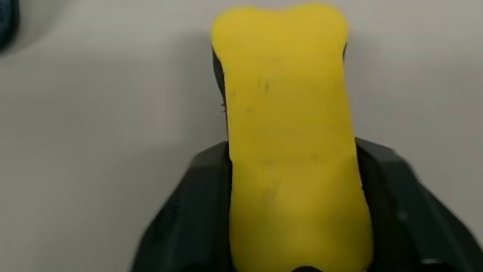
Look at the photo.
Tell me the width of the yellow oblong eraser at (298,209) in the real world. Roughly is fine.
3 cm.
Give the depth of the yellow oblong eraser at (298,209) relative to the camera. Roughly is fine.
8 cm.
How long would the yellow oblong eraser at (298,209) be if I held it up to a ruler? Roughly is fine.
6 cm.
